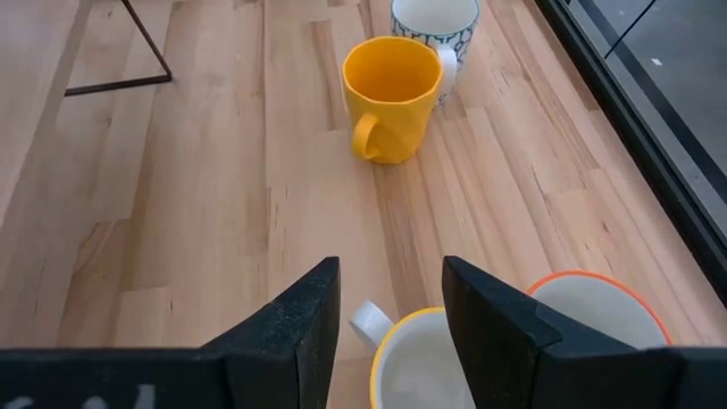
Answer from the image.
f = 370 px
After rotating the image a quarter turn to the left, would the yellow-rimmed white mug located at (426,364) sit above or below the orange-rimmed mug located at (585,312)?
Below

If the yellow-rimmed white mug located at (426,364) and the orange-rimmed mug located at (585,312) were swept rightward together in the camera's view, which of the orange-rimmed mug located at (585,312) or the yellow-rimmed white mug located at (426,364) would be at the back, liable to be bumped from behind?
The yellow-rimmed white mug

